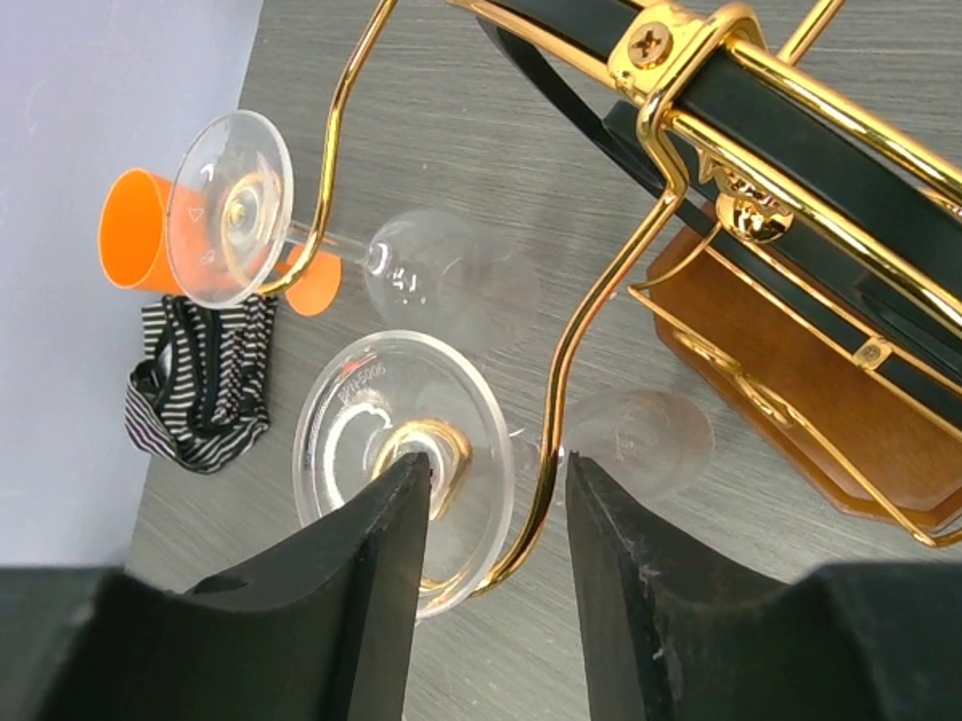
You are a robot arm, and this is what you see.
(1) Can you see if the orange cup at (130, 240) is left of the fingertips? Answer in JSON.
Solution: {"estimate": true}
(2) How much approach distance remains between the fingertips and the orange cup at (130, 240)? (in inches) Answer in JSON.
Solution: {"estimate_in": 11.7}
